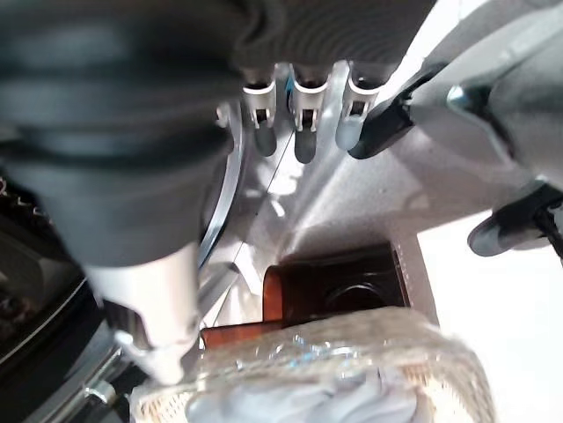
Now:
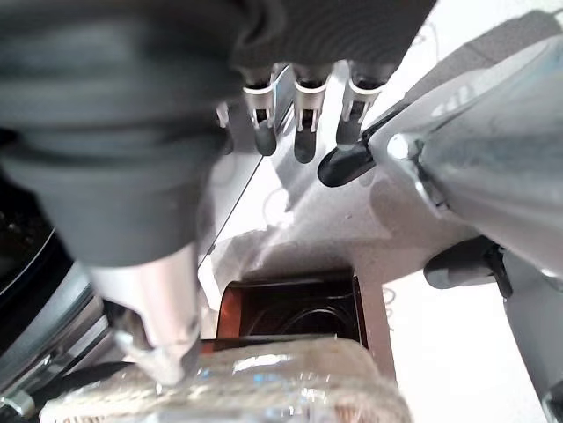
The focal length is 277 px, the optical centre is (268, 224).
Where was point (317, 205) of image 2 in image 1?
[349, 182]
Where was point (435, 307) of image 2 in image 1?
[480, 274]
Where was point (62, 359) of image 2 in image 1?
hidden
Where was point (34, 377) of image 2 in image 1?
[111, 367]
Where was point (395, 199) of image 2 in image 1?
[431, 167]
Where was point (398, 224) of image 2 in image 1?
[436, 193]
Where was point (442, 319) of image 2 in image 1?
[489, 286]
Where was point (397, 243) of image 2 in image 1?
[436, 213]
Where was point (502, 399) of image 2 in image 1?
[555, 361]
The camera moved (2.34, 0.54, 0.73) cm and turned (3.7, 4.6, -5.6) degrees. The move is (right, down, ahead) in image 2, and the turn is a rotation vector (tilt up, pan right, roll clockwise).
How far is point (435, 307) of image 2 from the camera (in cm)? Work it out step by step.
In image 1: (480, 274)
Lens distortion: small
With the camera's turn undone = (480, 274) rotated by (-3.7, -4.6, 5.6) degrees = (443, 308)
Parallax in x = 443 - 435 = 8 px, too small to triangulate
Estimated depth: about 57.9 cm
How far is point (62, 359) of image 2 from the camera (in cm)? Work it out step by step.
In image 1: hidden, so can't triangulate
Estimated depth: about 29.8 cm
